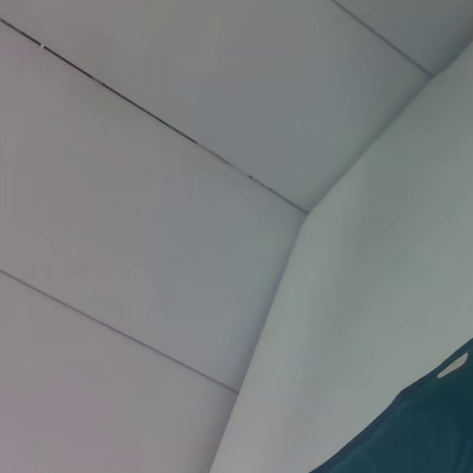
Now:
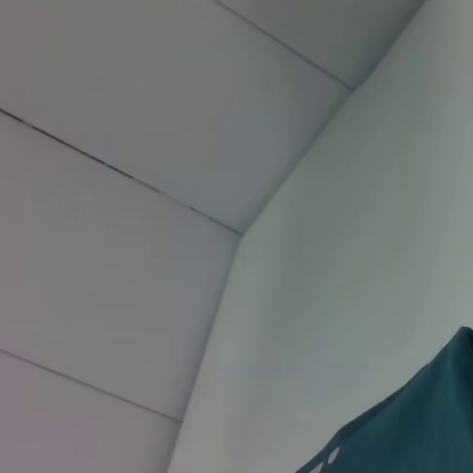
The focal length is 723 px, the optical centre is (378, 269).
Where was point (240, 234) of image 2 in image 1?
[305, 212]
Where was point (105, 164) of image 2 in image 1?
[182, 133]
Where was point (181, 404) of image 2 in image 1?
[237, 373]
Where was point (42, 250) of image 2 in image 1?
[117, 212]
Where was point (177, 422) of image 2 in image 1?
[234, 391]
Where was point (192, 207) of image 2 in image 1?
[260, 181]
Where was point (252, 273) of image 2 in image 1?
[315, 252]
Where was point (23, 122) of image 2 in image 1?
[107, 86]
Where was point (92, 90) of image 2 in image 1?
[177, 59]
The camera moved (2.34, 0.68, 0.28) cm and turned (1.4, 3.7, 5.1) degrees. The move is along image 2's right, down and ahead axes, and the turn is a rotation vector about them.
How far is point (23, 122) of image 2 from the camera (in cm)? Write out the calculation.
Match in image 1: (107, 86)
Lens distortion: too large to triangulate
Depth ~ 111.6 cm
